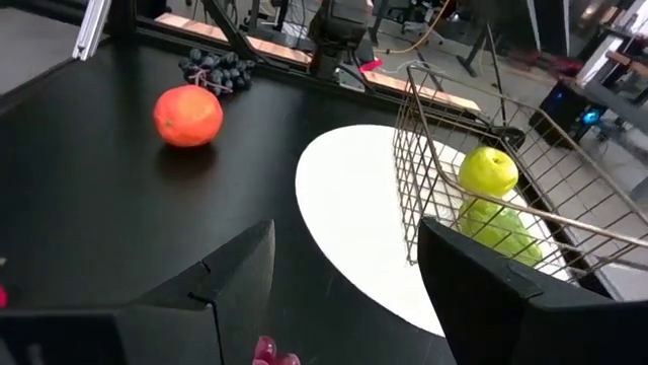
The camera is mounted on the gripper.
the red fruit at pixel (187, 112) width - 0.072 m.
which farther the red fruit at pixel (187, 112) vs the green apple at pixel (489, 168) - The green apple.
